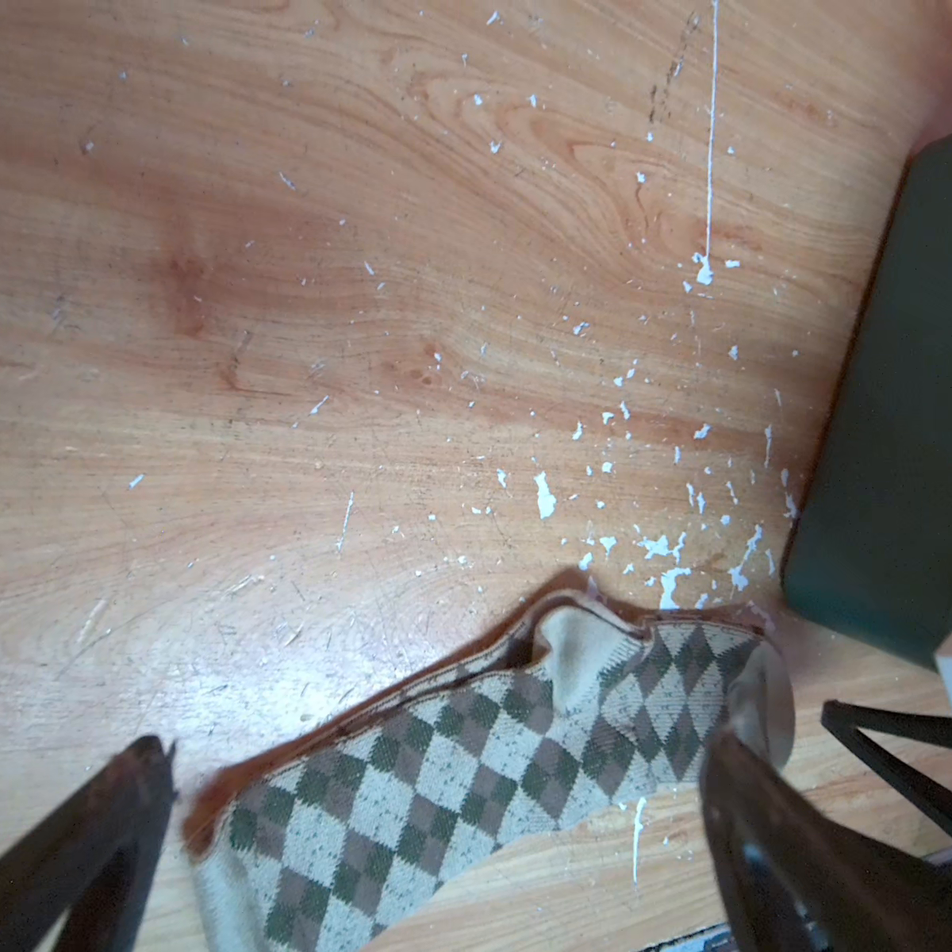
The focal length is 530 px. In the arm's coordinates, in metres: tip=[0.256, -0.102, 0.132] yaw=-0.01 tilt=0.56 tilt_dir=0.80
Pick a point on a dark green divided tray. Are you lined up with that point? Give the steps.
Dark green divided tray: pixel (939, 371)
Where the gripper would land: (295, 580)
Offset right in the image ≈ 0.322 m
Offset up in the image ≈ 0.079 m
Image right, in the arm's axes = (cos(yaw), sin(yaw)) = (cos(-0.01), sin(-0.01)) = (1.000, -0.010)
Image up, in the arm's axes = (-sin(yaw), cos(yaw)) = (0.010, 1.000)
Move = offset right * image right + offset up * image up = 0.322 * (1.000, -0.010) + 0.079 * (0.010, 1.000) = (0.323, 0.076) m
Target = tip + move = (0.256, -0.102) + (0.323, 0.076) = (0.579, -0.026) m
Length of the move = sqrt(0.323^2 + 0.076^2) = 0.332 m
Lined up (within 0.02 m)? 0.332 >= 0.02, so no
